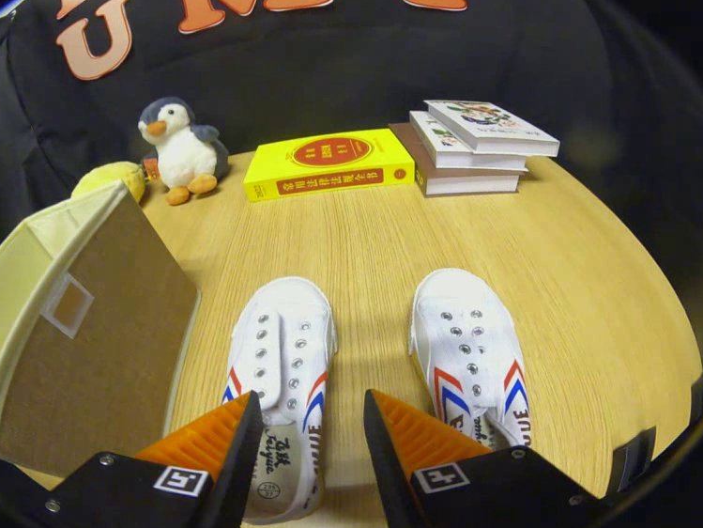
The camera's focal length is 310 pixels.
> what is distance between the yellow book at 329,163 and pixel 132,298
355 mm.
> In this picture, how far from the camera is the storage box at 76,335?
129 mm.
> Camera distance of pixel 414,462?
81 mm.
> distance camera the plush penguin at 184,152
441 mm.
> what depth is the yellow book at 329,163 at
450 mm.
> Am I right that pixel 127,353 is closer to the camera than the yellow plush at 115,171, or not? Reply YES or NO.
YES.
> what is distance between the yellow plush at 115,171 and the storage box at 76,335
488 mm.
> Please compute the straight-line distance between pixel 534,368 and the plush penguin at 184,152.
590 mm.
